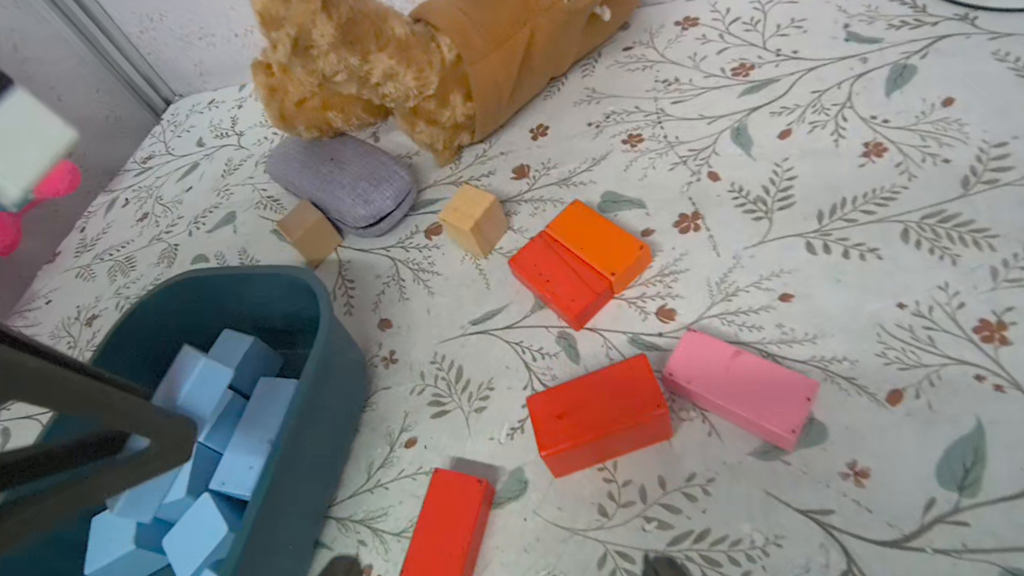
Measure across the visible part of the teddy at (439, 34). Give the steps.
Actual size: about 28.7 cm
Endpoints: (253, 64), (638, 4)
Apparent size = sqrt((638 - 253)^2 + (64 - 4)^2) = 390 px
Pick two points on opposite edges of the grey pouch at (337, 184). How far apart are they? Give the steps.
Actual size: about 5.8 cm
Endpoints: (319, 208), (368, 144)
Apparent size = sqrt((368 - 319)^2 + (208 - 144)^2) = 81 px
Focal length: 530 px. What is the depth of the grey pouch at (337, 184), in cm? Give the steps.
Distance = focal length * actual size / apparent size = 530 * 5.8 / 81 = 38.0 cm
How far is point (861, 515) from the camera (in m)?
0.210
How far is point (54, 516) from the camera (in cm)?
16.3
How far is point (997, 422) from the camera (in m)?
0.213
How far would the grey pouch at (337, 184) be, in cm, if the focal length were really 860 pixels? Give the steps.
Distance = focal length * actual size / apparent size = 860 * 5.8 / 81 = 61.6 cm
